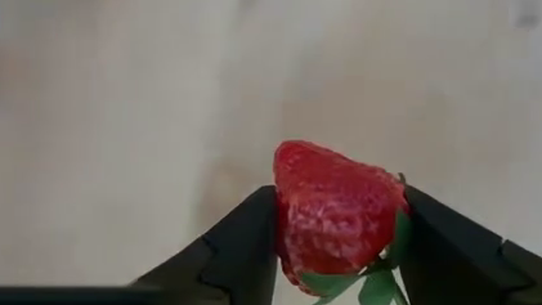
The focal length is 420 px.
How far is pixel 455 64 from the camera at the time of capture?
133 mm

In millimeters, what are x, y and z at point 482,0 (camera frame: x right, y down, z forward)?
(67, -48, 126)

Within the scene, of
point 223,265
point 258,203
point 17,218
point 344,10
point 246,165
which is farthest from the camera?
point 17,218

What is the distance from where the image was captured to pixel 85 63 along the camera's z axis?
0.154 m

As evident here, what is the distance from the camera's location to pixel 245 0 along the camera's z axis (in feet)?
0.454

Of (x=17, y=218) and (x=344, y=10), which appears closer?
(x=344, y=10)

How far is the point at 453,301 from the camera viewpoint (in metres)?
0.065

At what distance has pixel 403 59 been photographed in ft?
0.444

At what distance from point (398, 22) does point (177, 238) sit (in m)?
0.115

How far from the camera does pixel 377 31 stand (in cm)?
13.4

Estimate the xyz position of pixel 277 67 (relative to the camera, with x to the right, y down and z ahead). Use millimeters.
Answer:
(2, -29, 143)

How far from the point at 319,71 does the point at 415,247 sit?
0.077m

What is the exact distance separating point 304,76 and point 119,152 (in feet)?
0.251

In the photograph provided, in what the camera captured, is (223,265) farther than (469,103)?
No

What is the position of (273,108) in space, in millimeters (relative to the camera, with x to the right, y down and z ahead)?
(1, -16, 147)

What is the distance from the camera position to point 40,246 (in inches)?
7.04

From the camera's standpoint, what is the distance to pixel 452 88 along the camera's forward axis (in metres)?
0.135

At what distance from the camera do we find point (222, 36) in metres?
0.143

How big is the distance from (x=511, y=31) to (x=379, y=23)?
42 mm

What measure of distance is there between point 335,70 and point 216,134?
4.8cm

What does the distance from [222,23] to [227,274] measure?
101 mm

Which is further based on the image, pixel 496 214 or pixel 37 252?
pixel 37 252

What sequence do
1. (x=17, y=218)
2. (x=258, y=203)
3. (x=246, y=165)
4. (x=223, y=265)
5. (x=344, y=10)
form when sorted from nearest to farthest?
(x=223, y=265) < (x=258, y=203) < (x=344, y=10) < (x=246, y=165) < (x=17, y=218)
